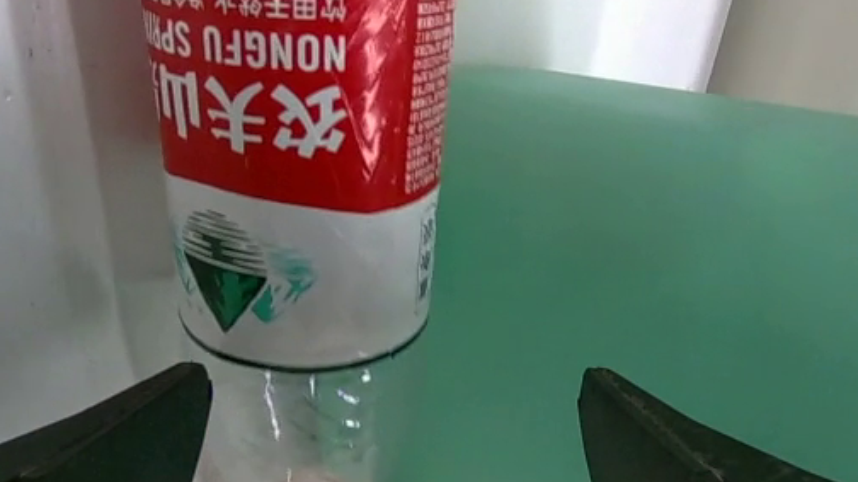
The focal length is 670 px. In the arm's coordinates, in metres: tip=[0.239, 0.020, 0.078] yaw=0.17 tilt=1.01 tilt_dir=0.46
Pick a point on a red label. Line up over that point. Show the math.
Red label: at (300, 77)
Where the gripper would land: (371, 370)
Error right in the image ≈ -0.004 m
Error up in the image ≈ 0.066 m
Image right, in the arm's axes = (cos(yaw), sin(yaw)) = (cos(0.17), sin(0.17)) = (0.986, 0.169)
Image up, in the arm's axes = (-sin(yaw), cos(yaw)) = (-0.169, 0.986)
Move = error right × image right + error up × image up = -0.004 × (0.986, 0.169) + 0.066 × (-0.169, 0.986) = (-0.015, 0.064) m
Goal = tip + move = (0.239, 0.020) + (-0.015, 0.064) = (0.224, 0.084) m
Distance to move = √((-0.015)² + 0.064²) = 0.066 m
Lined up before the move (within 0.02 m)? 0.066 ≥ 0.02, so no
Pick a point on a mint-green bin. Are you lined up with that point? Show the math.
Mint-green bin: at (683, 230)
Where the gripper would land: (371, 370)
Error right in the image ≈ 0.058 m
Error up in the image ≈ 0.024 m
Image right, in the arm's axes = (cos(yaw), sin(yaw)) = (cos(0.17), sin(0.17)) = (0.986, 0.169)
Image up, in the arm's axes = (-sin(yaw), cos(yaw)) = (-0.169, 0.986)
Move = error right × image right + error up × image up = 0.058 × (0.986, 0.169) + 0.024 × (-0.169, 0.986) = (0.053, 0.033) m
Goal = tip + move = (0.239, 0.020) + (0.053, 0.033) = (0.292, 0.053) m
Distance to move = √(0.053² + 0.033²) = 0.062 m
Lined up (within 0.02 m)? 0.062 ≥ 0.02, so no
